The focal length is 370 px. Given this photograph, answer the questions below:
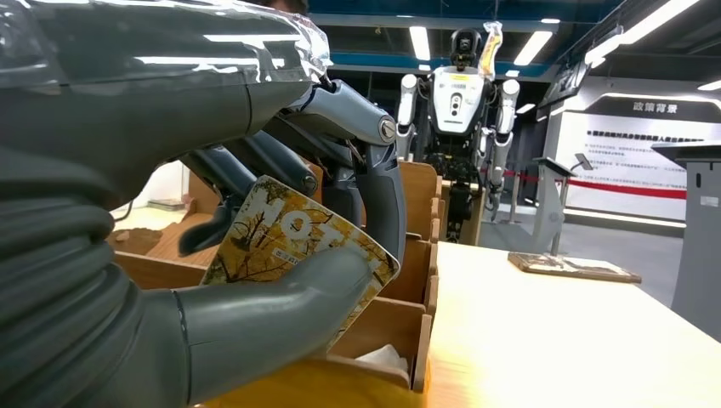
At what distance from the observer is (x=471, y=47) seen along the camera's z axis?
7.433 ft
